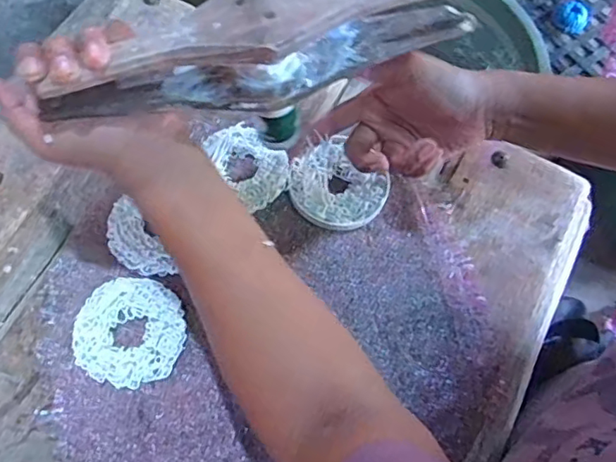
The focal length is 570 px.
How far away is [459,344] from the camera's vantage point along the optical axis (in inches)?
17.41

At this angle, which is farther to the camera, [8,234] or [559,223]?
[559,223]

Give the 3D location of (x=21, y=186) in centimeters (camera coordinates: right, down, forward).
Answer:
(-23.8, -3.7, 46.9)

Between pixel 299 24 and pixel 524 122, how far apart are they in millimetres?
201

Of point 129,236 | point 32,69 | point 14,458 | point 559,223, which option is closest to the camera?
point 32,69

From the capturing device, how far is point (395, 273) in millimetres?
471

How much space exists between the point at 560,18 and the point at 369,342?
0.863m

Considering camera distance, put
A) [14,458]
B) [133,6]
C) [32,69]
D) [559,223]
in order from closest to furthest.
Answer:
[32,69] < [14,458] < [559,223] < [133,6]

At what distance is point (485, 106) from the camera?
0.423m

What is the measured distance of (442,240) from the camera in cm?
48.3

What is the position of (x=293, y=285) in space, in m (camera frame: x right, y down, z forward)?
(-0.009, 0.035, 0.362)

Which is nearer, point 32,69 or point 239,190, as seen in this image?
point 32,69

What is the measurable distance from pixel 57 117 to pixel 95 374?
183 millimetres

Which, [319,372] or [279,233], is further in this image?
[279,233]

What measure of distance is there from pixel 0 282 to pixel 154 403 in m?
0.158

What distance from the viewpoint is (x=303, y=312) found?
0.352 metres

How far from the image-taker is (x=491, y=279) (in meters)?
0.473

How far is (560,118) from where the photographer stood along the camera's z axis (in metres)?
0.424

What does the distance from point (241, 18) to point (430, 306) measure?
265mm

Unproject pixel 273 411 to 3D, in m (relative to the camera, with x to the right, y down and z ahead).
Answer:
(-0.020, 0.103, 0.323)

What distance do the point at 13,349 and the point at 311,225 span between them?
24.7 cm

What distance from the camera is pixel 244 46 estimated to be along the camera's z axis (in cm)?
32.3

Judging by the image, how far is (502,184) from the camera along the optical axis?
51.5 cm
